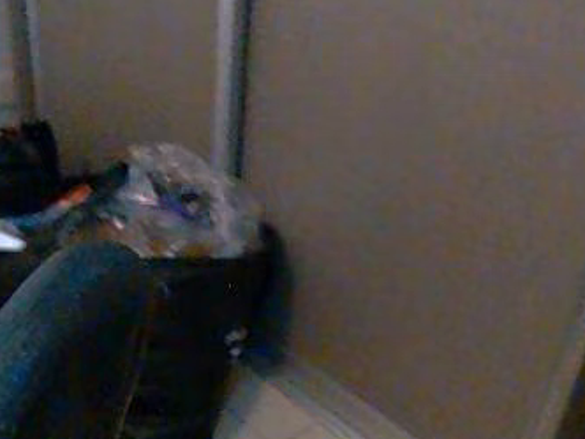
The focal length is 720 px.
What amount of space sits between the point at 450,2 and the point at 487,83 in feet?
0.322

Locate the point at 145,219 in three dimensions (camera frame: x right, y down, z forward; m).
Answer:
(-0.212, 0.000, 1.038)

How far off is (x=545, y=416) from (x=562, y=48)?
1.364 feet

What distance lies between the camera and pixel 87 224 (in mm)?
1072

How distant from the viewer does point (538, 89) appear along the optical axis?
0.733m

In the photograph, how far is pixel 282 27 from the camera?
3.211 feet

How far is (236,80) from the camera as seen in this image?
3.519 feet

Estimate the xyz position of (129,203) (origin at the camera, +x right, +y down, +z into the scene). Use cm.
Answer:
(-24.2, -2.3, 107.2)

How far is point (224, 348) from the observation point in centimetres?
104.9

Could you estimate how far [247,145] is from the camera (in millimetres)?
1118

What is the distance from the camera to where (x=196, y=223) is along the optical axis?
1025 millimetres

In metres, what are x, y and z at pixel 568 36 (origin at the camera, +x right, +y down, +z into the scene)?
(0.272, -0.181, 0.696)

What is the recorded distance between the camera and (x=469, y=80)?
0.791m

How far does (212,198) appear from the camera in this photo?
1045 millimetres
